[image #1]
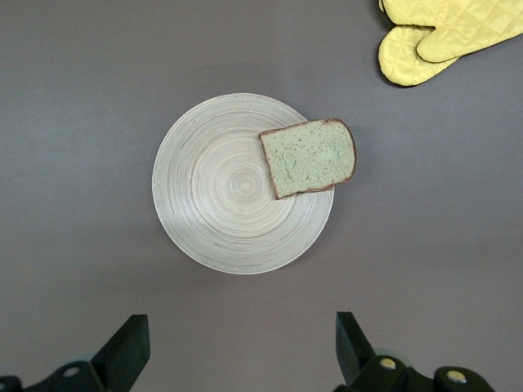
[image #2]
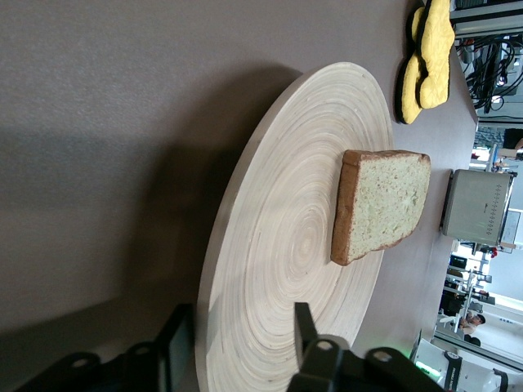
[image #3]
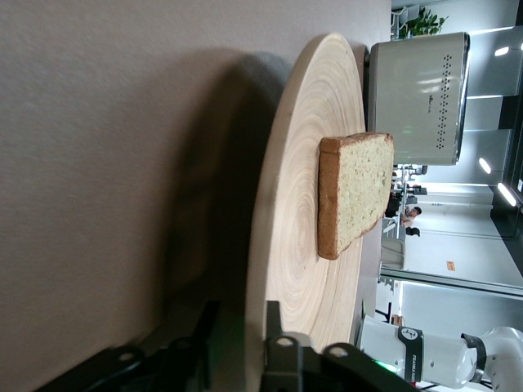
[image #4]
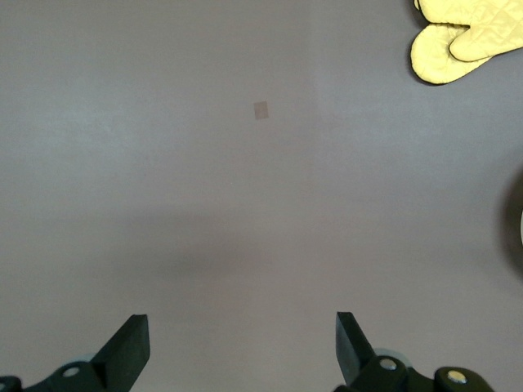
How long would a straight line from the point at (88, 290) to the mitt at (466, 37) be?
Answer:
83.4 cm or so.
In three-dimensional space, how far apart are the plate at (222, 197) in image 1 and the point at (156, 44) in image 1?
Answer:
Looks like 28.7 cm.
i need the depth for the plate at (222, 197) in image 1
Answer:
Maybe 55.6 cm.
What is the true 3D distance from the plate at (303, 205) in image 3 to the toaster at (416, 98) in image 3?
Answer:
roughly 47.2 cm
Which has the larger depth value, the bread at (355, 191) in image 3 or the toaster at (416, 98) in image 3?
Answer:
The toaster, by depth.
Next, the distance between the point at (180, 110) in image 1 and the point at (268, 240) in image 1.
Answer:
It comes to 27.6 cm.
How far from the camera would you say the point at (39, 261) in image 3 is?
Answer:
8.5 cm.
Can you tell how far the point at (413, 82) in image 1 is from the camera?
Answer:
I'd estimate 51.6 cm.
